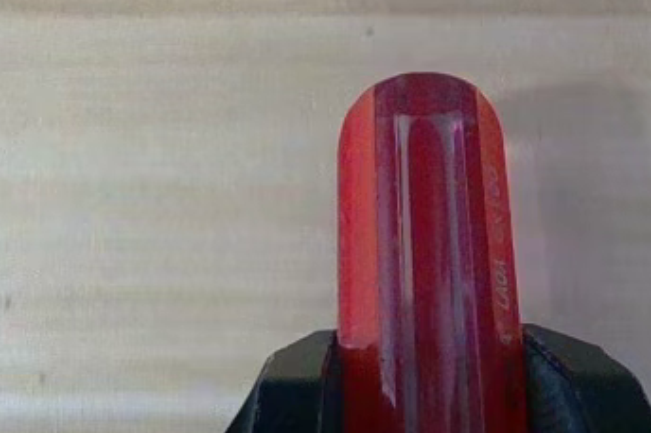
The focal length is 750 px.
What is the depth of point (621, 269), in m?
0.117
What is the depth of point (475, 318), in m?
0.087
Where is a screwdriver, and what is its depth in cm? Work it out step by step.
Position in the image: (432, 398)
Opposite edges: (346, 406), (526, 404)
Size in pixels = sqrt((526 - 346)^2 + (406 - 404)^2) = 180 px
Actual size: about 2.1 cm
Depth = focal length * actual size / size in pixels = 750 * 2.1 / 180 = 8.8 cm
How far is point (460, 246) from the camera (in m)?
0.090
